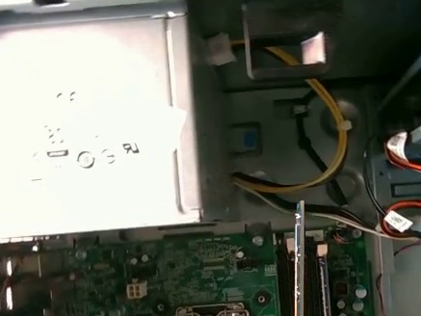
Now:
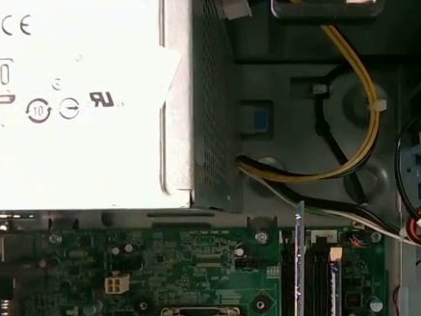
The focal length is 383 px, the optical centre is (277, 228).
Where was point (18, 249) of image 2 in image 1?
[50, 265]
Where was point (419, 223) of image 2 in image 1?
[386, 219]
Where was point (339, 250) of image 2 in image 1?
[325, 246]
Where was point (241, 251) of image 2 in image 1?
[241, 254]
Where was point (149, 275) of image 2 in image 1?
[164, 280]
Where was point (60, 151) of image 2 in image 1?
[103, 188]
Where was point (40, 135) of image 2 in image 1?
[87, 177]
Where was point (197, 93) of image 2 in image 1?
[199, 137]
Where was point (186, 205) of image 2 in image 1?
[197, 220]
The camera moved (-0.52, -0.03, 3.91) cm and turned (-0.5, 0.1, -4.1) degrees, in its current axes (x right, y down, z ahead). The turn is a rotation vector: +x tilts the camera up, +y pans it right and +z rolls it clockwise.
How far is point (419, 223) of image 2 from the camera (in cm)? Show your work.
Match in image 1: (386, 219)
Lens distortion: small
Corrected for the turn = (386, 219) rotated by (0.5, -0.1, 4.1) degrees = (386, 223)
Parallax in x = 386 - 419 = -33 px
Pixels from centre = 386 - 277 = 109 px
Depth = (focal length * move right - pixels from centre * move ahead) / parallax = (383 * (-0.52) - 109 * 3.91) / (-33) = (-199.16 - 426.19) / (-33) = -625.35 / (-33) = 18.9 cm
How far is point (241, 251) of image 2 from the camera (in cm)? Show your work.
Match in image 1: (241, 254)
Lens distortion: small
Corrected for the turn = (241, 254) rotated by (0.5, -0.1, 4.1) degrees = (239, 248)
Parallax in y = 248 - 251 = -3 px, too small to triangulate
Depth by eye ~ 24.4 cm
